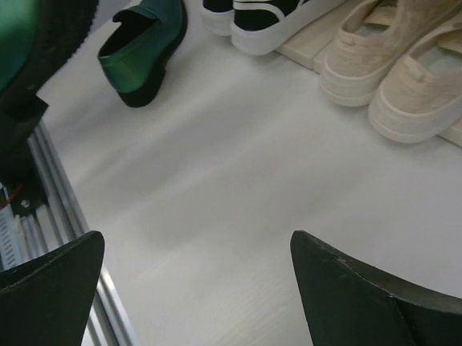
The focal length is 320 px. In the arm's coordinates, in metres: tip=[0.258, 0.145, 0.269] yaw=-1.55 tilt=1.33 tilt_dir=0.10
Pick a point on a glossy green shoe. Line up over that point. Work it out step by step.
Glossy green shoe: at (7, 44)
Going straight down, the gripper lands at: (268, 301)
Offset right in the picture: about -0.169 m
Offset up in the picture: about 0.184 m
Picture right, in the arm's axes = (cos(yaw), sin(yaw)) = (cos(-1.55), sin(-1.55)) = (0.021, -1.000)
Picture up, in the arm's axes = (-sin(yaw), cos(yaw)) = (1.000, 0.021)
Move = offset right * picture right + offset up * picture up = -0.169 * (0.021, -1.000) + 0.184 * (1.000, 0.021) = (0.180, 0.173) m
Target = tip + move = (0.258, 0.145) + (0.180, 0.173) = (0.438, 0.318) m
Length of the move = sqrt(0.180^2 + 0.173^2) = 0.250 m
Lined up before moving (within 0.02 m)? 0.250 >= 0.02, so no
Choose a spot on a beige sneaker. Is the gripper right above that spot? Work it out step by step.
Beige sneaker: at (393, 35)
Going straight down, the gripper lands at: (268, 301)
Offset right in the picture: about 0.171 m
Offset up in the picture: about 0.256 m
Picture right, in the arm's axes = (cos(yaw), sin(yaw)) = (cos(-1.55), sin(-1.55)) = (0.021, -1.000)
Picture up, in the arm's axes = (-sin(yaw), cos(yaw)) = (1.000, 0.021)
Move = offset right * picture right + offset up * picture up = 0.171 * (0.021, -1.000) + 0.256 * (1.000, 0.021) = (0.260, -0.166) m
Target = tip + move = (0.258, 0.145) + (0.260, -0.166) = (0.518, -0.021) m
Length of the move = sqrt(0.260^2 + (-0.166)^2) = 0.308 m
Lined up (within 0.02 m)? 0.308 >= 0.02, so no
